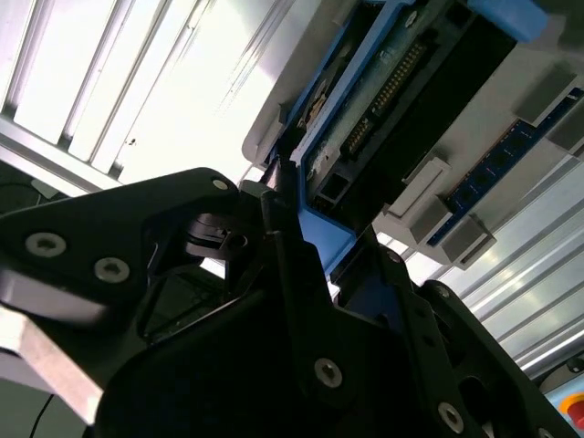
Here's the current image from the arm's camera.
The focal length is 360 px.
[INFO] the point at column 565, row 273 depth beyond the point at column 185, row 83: 8.4 cm
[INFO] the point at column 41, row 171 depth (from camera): 27.7 cm
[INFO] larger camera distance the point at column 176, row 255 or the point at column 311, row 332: the point at column 176, row 255
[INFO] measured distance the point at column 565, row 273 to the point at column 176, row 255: 36.8 cm
